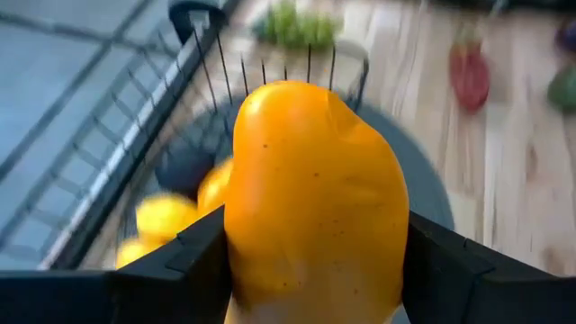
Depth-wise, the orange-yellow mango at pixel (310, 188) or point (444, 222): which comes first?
the orange-yellow mango at pixel (310, 188)
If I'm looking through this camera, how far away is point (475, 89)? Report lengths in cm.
roughly 36.6 cm
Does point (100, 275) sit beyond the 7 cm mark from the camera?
no
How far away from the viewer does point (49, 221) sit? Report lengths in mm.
roughly 1248 mm
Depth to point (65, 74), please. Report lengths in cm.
roughly 168.0 cm
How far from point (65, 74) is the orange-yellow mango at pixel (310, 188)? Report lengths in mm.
roughly 2144 mm
